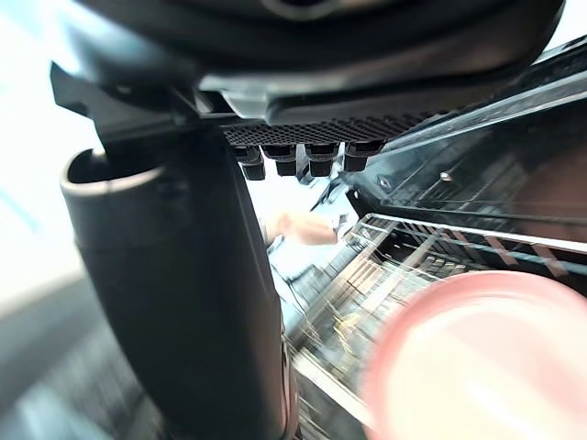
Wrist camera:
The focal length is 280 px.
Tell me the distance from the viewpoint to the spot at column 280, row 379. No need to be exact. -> 8cm
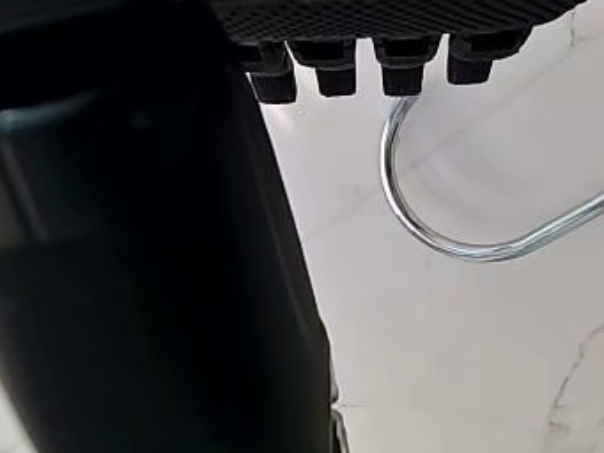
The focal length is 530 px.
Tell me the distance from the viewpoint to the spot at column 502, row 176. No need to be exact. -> 61cm
